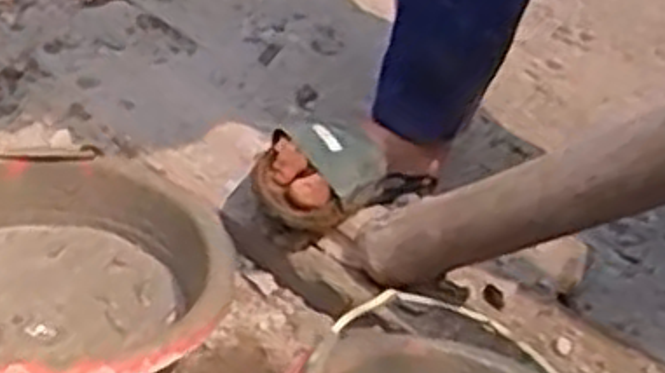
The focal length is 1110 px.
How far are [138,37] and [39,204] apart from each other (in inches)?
19.88

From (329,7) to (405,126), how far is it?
15.84 inches

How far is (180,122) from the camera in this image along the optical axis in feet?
4.124

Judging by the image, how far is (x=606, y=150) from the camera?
3.046 feet

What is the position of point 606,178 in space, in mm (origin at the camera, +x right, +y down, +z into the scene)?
(218, -7, 941)

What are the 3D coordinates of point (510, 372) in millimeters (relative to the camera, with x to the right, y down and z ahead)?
(132, 140, 875)

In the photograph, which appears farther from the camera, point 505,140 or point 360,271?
point 505,140

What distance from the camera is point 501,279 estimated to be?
1.178 m

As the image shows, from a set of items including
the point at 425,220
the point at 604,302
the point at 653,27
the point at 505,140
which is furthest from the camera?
the point at 653,27

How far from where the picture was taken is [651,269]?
49.93 inches

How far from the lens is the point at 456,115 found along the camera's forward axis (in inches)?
47.14

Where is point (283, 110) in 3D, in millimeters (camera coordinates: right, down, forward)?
(-61, -95, 1388)

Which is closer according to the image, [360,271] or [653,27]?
[360,271]

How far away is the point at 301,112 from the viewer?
1390mm

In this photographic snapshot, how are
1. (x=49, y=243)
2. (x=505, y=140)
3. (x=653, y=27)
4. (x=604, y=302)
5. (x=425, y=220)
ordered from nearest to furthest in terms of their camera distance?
1. (x=49, y=243)
2. (x=425, y=220)
3. (x=604, y=302)
4. (x=505, y=140)
5. (x=653, y=27)

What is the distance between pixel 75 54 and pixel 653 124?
0.724m

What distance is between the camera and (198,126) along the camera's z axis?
1250 mm

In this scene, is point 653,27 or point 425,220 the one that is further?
point 653,27

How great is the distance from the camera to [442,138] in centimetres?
121.4

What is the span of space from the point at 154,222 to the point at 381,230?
0.273m

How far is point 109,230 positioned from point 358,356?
0.257 meters

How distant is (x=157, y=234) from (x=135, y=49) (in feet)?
1.679

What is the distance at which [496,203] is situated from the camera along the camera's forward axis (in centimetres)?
101.2
